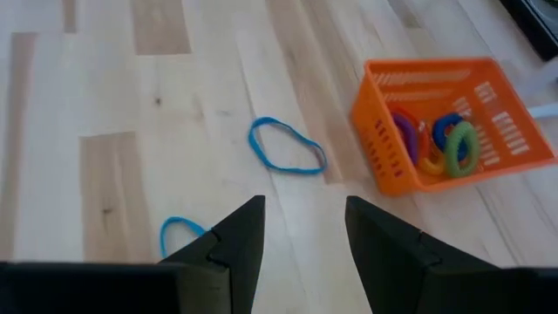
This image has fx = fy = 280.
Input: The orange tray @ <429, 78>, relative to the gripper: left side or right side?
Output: right
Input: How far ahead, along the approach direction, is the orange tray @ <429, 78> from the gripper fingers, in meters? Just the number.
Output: 0.180
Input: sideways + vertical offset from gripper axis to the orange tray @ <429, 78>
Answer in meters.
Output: right 0.130, up 0.033
